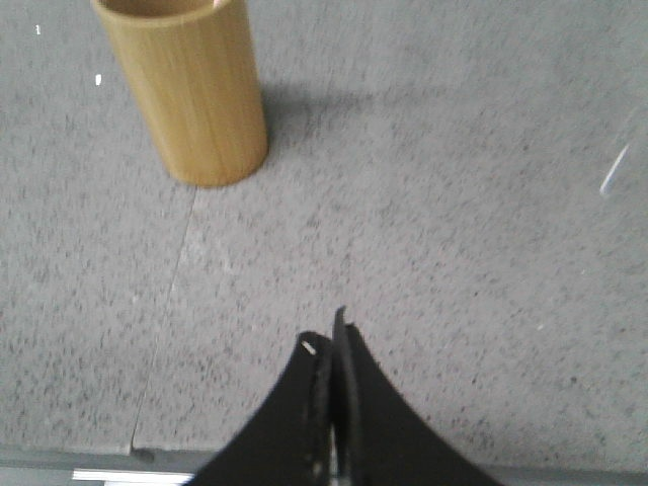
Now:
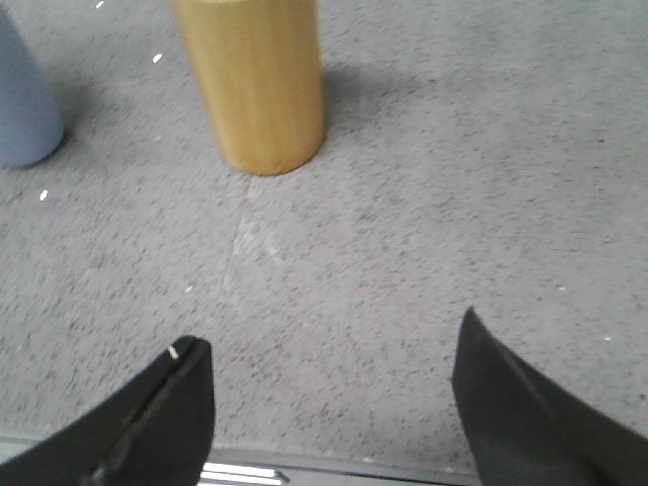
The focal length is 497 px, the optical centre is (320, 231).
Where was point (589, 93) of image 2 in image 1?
[513, 105]
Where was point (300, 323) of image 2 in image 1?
[249, 326]
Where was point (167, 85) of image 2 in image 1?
[110, 103]
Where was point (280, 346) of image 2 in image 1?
[230, 349]
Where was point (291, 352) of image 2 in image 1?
[240, 354]
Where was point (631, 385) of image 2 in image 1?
[564, 369]
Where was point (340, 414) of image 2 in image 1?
hidden
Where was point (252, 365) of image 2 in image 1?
[202, 368]
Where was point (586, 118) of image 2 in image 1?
[511, 128]
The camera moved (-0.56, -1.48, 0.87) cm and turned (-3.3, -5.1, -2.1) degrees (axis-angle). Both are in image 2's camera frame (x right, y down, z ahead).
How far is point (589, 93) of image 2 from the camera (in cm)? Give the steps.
Same point in image 1: (513, 105)
Lens distortion: small
Corrected for the turn = (513, 105) rotated by (3.3, 5.1, 2.1) degrees = (575, 77)
Shift in y = 77 - 93 = -16 px
Pixels from centre = 77 - 231 = -154 px
Depth = (focal length * move down - pixels from centre * move ahead) / shift = (497 * (-1.48) - (-154) * 0.87) / (-16) = (-735.56 - (-133.98)) / (-16) = -601.58 / (-16) = 37.6 cm
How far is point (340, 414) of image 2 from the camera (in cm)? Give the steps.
Same point in image 1: hidden, so can't triangulate
Estimated depth ~ 26.1 cm
